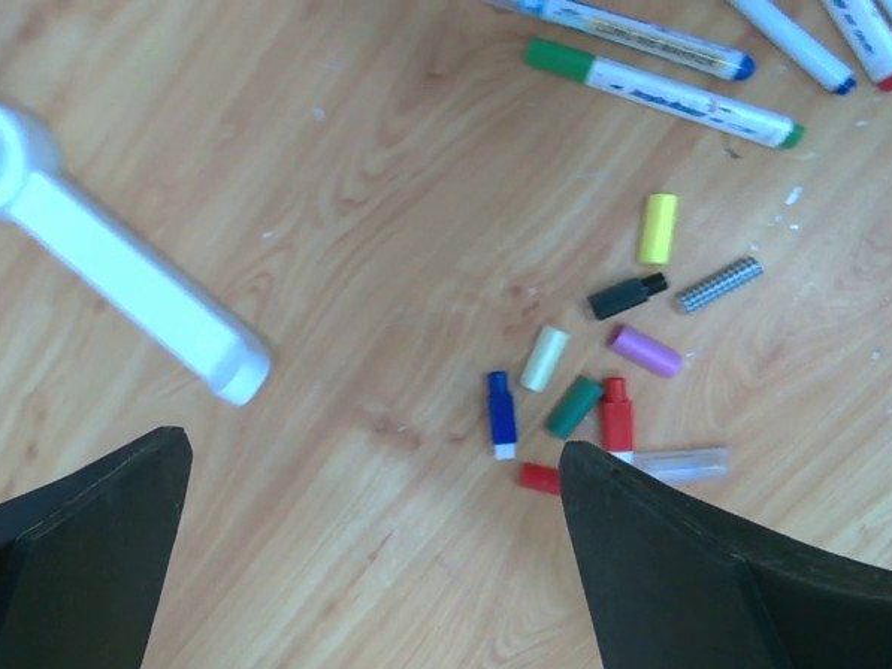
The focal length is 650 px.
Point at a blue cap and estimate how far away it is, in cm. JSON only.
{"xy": [501, 414], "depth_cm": 30.3}
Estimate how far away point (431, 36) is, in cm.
30.2
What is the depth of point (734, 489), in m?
0.298
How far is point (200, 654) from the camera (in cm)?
36.2
